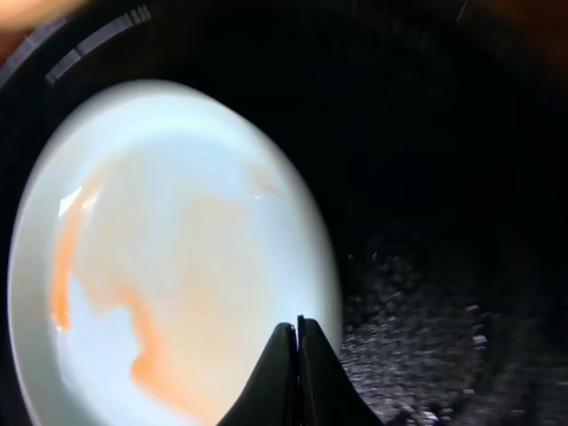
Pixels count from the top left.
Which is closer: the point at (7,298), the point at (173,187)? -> point at (173,187)
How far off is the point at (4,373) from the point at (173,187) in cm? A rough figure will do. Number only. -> 16
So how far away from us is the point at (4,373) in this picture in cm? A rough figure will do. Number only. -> 22
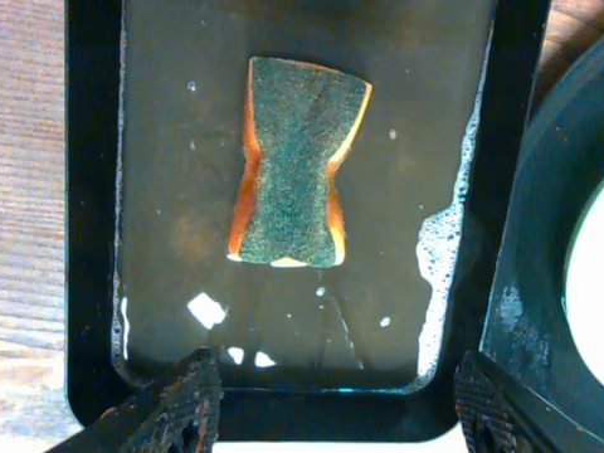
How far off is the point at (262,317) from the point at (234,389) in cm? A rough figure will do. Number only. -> 4
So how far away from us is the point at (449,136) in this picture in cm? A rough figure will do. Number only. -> 21
